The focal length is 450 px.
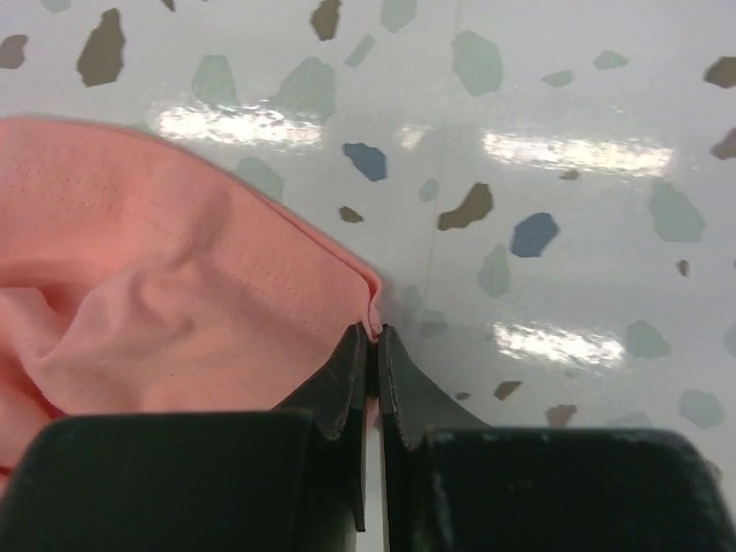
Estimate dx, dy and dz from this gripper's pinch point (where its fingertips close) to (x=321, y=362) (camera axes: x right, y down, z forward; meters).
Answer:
(-0.017, 0.009, 0.002)

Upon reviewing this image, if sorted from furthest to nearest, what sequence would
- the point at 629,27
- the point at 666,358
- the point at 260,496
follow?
the point at 666,358 > the point at 629,27 > the point at 260,496

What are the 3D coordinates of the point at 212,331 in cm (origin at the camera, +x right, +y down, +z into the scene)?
(-5.4, 1.6, 14.8)

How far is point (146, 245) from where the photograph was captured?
14.5 cm

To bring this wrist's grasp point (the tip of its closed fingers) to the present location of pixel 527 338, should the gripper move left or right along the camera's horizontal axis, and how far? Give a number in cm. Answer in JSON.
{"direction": "right", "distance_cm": 5.1}

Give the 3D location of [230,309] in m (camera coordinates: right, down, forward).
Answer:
(-0.048, 0.009, 0.147)

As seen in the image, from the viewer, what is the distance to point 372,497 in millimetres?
169

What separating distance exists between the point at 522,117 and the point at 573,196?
1.10 inches

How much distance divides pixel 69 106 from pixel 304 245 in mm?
91

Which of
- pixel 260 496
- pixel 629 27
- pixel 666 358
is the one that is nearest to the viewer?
pixel 260 496

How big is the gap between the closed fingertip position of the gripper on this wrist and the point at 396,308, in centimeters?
1.2

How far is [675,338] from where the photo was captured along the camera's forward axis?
0.469 feet

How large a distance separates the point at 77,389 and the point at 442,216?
13.4 cm

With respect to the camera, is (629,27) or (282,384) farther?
(282,384)

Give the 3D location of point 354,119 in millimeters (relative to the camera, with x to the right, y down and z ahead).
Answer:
(-7, -50, 139)

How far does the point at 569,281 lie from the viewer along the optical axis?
142 millimetres

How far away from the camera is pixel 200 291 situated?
0.145 meters

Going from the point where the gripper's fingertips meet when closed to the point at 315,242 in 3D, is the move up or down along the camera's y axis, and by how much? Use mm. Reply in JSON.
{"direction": "up", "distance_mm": 31}

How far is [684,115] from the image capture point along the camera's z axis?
12.8 centimetres

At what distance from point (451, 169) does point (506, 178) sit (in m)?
0.017

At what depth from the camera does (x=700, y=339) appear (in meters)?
0.142

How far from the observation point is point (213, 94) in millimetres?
142

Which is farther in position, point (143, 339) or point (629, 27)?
point (143, 339)

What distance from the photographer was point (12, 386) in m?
0.155

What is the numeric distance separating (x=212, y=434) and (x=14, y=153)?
16.2cm

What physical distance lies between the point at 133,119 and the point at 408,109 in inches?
3.52
